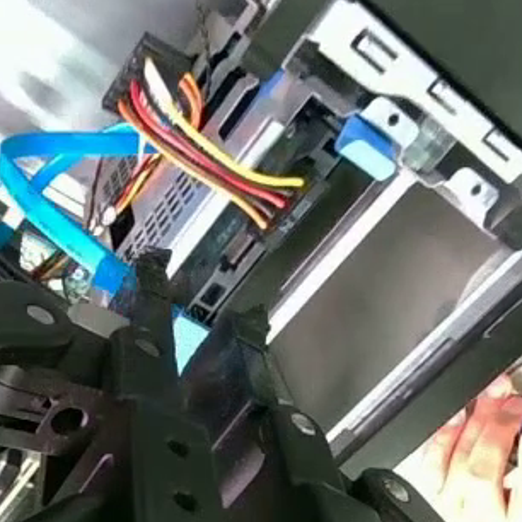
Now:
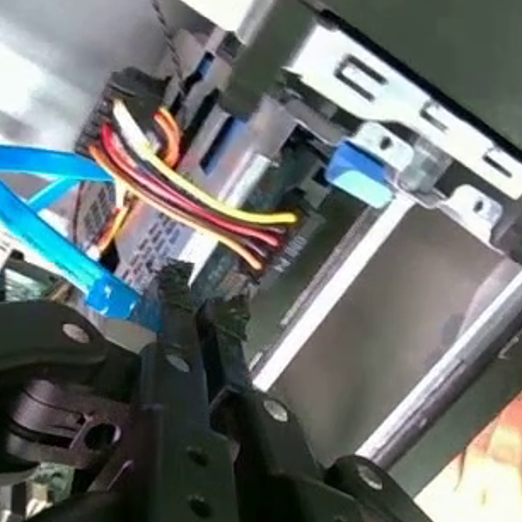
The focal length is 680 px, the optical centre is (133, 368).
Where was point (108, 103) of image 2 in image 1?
[138, 60]
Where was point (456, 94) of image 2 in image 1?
[461, 77]
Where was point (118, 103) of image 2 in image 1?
[148, 60]
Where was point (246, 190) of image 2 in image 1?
[261, 154]
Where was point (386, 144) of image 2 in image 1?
[394, 120]
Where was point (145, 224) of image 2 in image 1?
[162, 188]
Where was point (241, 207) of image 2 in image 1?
[255, 169]
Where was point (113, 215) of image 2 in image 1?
[132, 179]
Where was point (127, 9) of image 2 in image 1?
out of view
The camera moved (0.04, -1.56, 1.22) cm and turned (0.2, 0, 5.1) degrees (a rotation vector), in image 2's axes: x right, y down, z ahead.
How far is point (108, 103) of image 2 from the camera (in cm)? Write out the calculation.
In image 1: (138, 60)
Lens distortion: small
With the camera's turn undone = (138, 60) rotated by (-0.2, 0, -5.1) degrees = (111, 64)
Disparity in y = 64 - 103 = -39 px
Pixels from centre = 64 - 368 = -304 px
Depth = (focal length × move down - pixels from centre × move ahead) / disparity = (680 × (-1.56) - (-304) × 1.22) / (-39) = (-1060.8 - (-370.88)) / (-39) = -689.92 / (-39) = 17.7 cm
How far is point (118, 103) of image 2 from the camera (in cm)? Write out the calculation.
In image 1: (148, 60)
Lens distortion: small
With the camera's turn undone = (148, 60) rotated by (-0.2, 0, -5.1) degrees = (121, 63)
Disparity in y = 63 - 103 = -40 px
Pixels from centre = 63 - 368 = -305 px
Depth = (focal length × move down - pixels from centre × move ahead) / disparity = (680 × (-1.56) - (-305) × 1.22) / (-40) = (-1060.8 - (-372.1)) / (-40) = -688.7 / (-40) = 17.2 cm
